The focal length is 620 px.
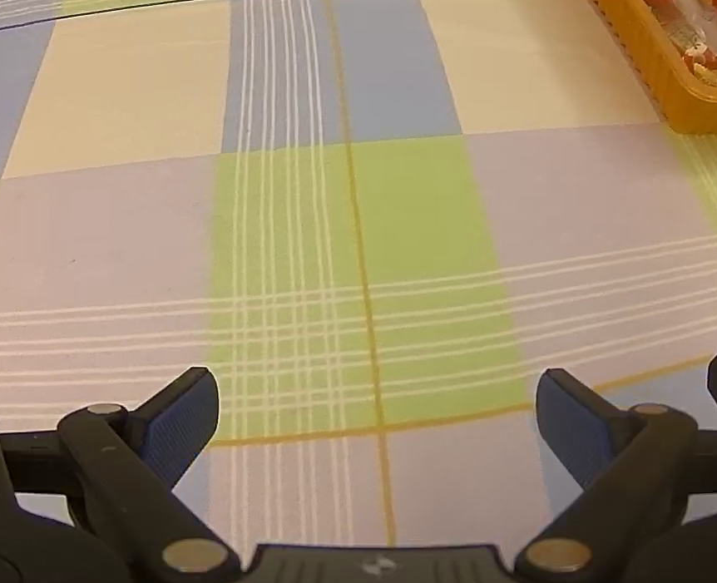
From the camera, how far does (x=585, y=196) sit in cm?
34.8

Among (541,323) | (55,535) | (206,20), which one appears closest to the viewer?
(55,535)

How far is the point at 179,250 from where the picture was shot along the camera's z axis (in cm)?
32.3

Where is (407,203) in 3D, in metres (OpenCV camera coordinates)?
(0.027, -0.049, 0.342)

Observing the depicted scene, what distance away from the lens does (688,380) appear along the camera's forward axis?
0.943 ft

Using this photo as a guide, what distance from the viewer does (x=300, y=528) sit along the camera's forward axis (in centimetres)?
25.3

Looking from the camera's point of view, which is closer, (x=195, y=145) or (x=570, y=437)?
(x=570, y=437)

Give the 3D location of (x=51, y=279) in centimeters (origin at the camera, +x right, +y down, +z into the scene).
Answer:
(-16.7, -0.3, 31.0)

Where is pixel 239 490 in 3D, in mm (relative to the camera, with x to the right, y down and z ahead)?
(-52, 88, 260)

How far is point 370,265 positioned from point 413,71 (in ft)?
0.522

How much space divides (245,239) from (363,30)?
198 millimetres

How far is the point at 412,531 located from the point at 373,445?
4.3 cm

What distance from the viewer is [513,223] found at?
0.336 metres

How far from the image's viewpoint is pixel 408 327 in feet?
0.996

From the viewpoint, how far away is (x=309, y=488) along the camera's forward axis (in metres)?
0.262

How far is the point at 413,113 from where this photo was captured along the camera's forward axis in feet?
1.242

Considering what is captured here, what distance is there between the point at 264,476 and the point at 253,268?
109mm

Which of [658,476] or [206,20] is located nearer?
[658,476]

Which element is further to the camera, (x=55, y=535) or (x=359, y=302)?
(x=359, y=302)

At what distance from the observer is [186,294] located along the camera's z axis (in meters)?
0.309

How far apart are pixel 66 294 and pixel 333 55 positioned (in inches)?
9.36

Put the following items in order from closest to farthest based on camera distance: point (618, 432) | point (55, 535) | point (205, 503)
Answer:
point (55, 535) → point (618, 432) → point (205, 503)

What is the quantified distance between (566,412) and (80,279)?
0.271 m
